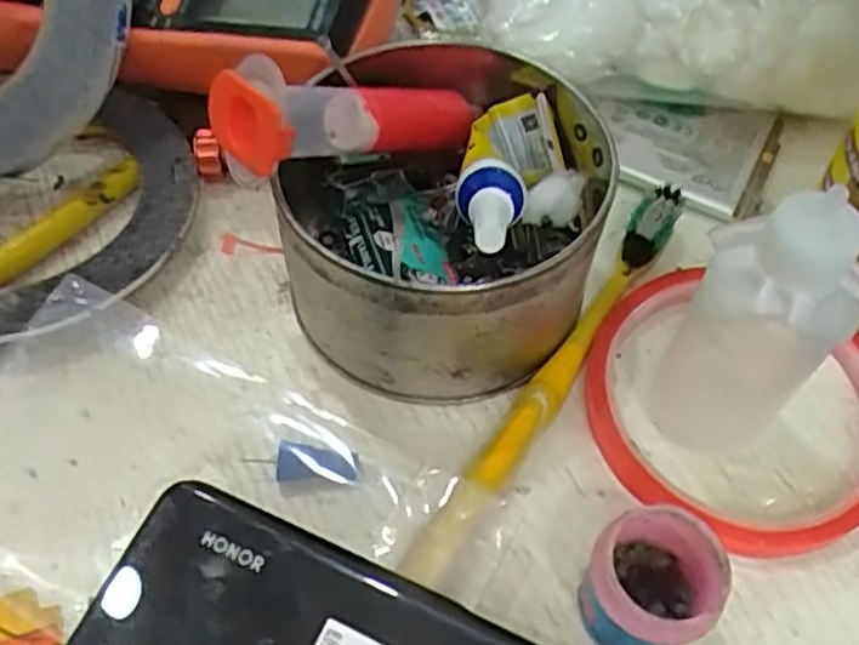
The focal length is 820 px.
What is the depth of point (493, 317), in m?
0.213
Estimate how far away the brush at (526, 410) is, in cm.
24.5
